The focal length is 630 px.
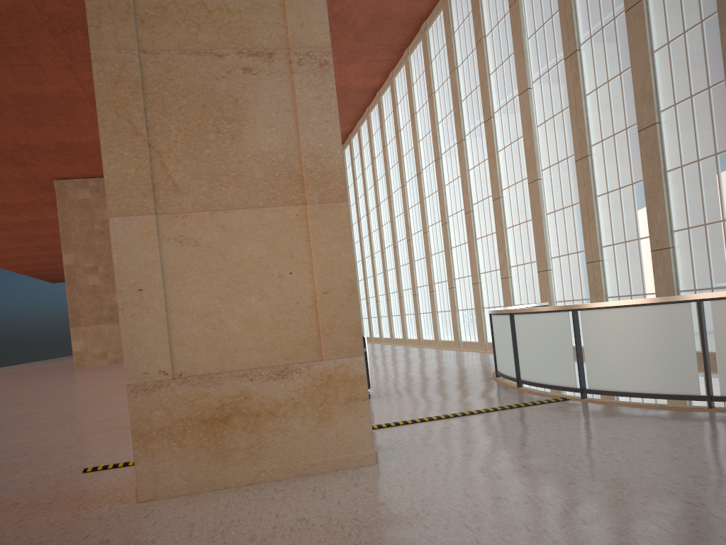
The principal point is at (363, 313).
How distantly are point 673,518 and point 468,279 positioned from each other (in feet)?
88.3

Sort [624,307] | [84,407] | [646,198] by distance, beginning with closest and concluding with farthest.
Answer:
[624,307]
[646,198]
[84,407]

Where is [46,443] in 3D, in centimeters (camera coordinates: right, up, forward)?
(-670, -275, 1328)

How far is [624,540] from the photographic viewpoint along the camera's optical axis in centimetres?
496

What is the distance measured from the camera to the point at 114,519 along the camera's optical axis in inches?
279

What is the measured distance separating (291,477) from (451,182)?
26.8 meters

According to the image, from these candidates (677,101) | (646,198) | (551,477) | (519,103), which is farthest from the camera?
(519,103)

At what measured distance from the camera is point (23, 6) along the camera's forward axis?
28.0 meters

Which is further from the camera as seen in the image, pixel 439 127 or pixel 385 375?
pixel 439 127

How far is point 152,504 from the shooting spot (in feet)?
24.8

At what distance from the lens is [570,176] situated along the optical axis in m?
22.2

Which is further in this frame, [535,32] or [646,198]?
[535,32]

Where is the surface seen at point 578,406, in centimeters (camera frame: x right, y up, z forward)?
(375, -162, 1093)

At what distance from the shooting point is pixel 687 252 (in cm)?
1709

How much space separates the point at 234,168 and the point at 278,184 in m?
0.60

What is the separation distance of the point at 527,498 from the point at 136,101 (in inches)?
256

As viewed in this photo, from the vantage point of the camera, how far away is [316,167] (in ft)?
27.2

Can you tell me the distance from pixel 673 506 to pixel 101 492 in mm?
6906

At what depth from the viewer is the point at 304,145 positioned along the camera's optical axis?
828cm

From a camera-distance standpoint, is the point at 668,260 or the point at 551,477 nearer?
the point at 551,477

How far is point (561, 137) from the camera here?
22.5 m

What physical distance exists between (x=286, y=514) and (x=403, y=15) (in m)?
31.8

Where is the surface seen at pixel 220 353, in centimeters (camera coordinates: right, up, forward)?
(-181, -50, 799)
